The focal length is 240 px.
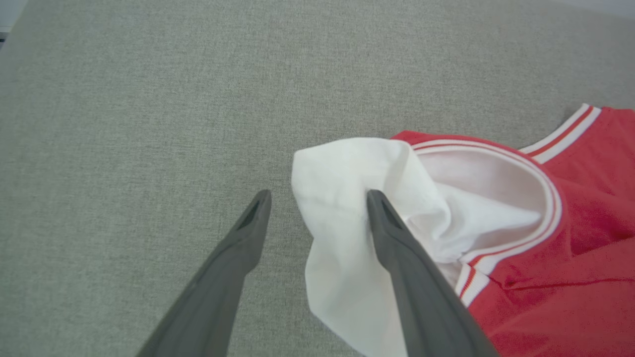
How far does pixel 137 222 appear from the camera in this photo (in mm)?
139

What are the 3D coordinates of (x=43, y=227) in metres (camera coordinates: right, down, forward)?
(-0.167, 0.034, 0.140)

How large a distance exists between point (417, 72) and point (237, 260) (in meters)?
0.164

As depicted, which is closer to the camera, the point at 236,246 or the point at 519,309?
the point at 236,246

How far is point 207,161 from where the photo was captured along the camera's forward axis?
14.7 centimetres

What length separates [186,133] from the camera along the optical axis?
5.99 inches

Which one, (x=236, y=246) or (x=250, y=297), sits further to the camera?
(x=250, y=297)

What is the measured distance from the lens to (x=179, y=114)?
15.6 cm

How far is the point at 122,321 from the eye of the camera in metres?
0.128

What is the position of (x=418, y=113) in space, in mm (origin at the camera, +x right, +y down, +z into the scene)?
(67, -38, 157)

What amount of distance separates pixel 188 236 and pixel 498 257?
16.4cm

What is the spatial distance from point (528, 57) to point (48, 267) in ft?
1.165

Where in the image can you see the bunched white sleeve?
(347, 164)

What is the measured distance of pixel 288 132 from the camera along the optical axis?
0.497ft

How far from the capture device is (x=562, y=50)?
184mm

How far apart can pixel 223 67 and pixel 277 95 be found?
0.144ft

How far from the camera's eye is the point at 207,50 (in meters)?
0.169
